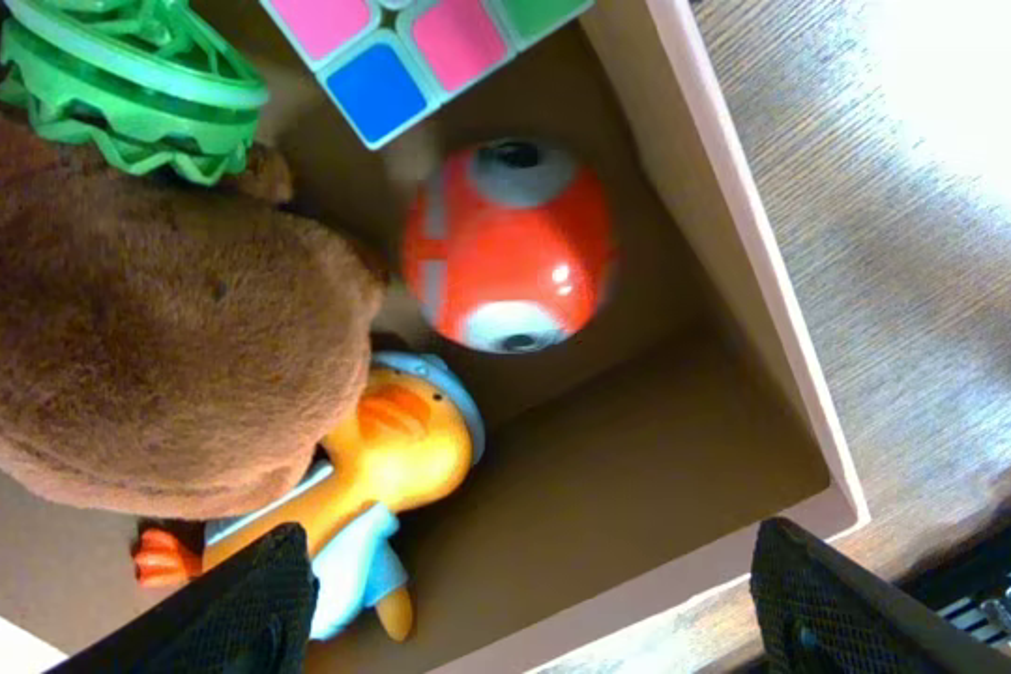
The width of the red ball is 5.7 centimetres.
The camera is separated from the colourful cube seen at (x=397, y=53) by 12.0 centimetres.
